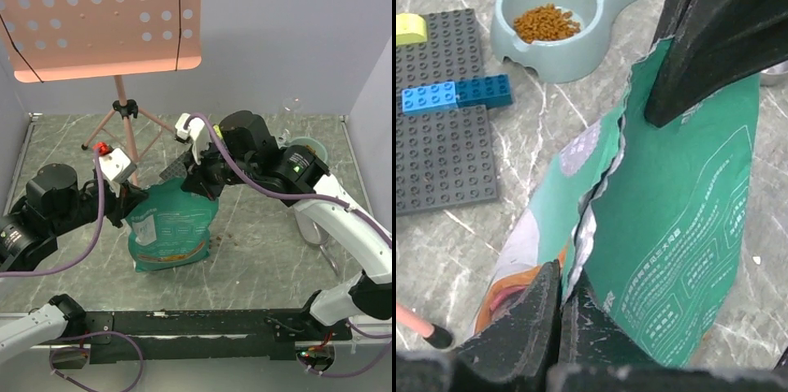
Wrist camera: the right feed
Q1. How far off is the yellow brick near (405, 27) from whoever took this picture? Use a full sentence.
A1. The yellow brick near (405, 27) is at a depth of 58.8 centimeters.

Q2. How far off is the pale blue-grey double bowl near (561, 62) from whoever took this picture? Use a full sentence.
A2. The pale blue-grey double bowl near (561, 62) is at a depth of 58.3 centimeters.

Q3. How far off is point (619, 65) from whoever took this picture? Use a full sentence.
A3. Point (619, 65) is at a depth of 62.0 centimeters.

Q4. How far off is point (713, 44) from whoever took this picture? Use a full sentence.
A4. Point (713, 44) is at a depth of 15.2 centimeters.

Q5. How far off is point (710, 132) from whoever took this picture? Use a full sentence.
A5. Point (710, 132) is at a depth of 21.7 centimeters.

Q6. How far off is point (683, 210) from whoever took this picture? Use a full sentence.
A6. Point (683, 210) is at a depth of 21.6 centimeters.

